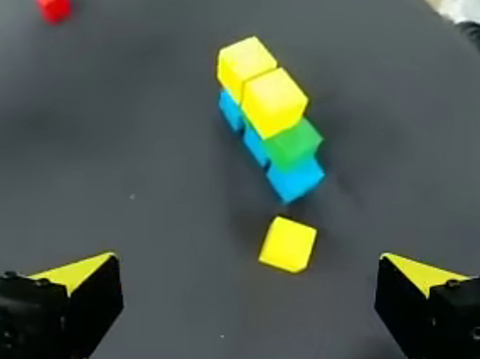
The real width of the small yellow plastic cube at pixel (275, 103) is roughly 40 millimetres.
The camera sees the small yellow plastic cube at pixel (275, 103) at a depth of 225 millimetres.
